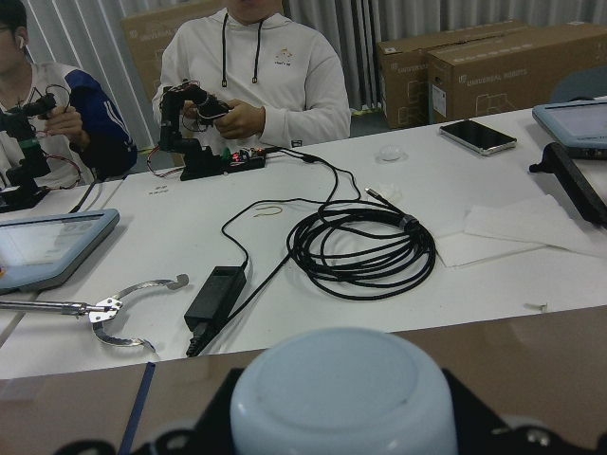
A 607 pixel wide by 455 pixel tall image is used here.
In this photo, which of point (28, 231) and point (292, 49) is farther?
point (292, 49)

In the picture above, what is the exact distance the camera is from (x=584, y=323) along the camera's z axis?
401 millimetres

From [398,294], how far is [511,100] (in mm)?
2205

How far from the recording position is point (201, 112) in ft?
3.598

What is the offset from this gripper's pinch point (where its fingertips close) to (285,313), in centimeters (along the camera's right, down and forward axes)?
(-3.8, 5.7, 43.0)

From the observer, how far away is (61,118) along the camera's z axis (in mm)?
1141

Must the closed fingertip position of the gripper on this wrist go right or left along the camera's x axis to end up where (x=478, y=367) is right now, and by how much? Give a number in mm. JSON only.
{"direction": "right", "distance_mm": 139}

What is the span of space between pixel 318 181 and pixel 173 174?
1.237ft

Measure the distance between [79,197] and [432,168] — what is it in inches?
31.17

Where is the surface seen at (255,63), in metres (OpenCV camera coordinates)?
(-0.141, -0.466, 1.247)

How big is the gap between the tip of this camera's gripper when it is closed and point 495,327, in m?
0.307

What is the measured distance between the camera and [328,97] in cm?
128.1

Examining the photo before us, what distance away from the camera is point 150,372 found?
443 mm

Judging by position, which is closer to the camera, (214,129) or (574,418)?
(574,418)

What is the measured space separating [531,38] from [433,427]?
2.828m

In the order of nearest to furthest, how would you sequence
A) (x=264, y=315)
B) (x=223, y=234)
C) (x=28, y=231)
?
(x=264, y=315) < (x=223, y=234) < (x=28, y=231)

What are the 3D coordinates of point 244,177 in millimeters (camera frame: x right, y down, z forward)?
(-134, -109, 965)

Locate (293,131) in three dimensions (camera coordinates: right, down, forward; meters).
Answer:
(-0.033, -0.268, 1.225)

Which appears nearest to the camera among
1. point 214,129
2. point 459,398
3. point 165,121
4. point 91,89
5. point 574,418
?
point 459,398

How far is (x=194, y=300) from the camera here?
59.7 centimetres

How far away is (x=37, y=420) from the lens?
418mm

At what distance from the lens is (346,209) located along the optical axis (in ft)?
2.462

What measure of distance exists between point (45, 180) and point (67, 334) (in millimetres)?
613

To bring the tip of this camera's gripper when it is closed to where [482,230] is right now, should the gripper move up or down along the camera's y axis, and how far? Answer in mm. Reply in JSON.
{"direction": "up", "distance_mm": 53}

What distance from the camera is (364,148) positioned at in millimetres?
985

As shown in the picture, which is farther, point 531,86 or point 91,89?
point 531,86

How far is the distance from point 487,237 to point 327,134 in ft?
2.344
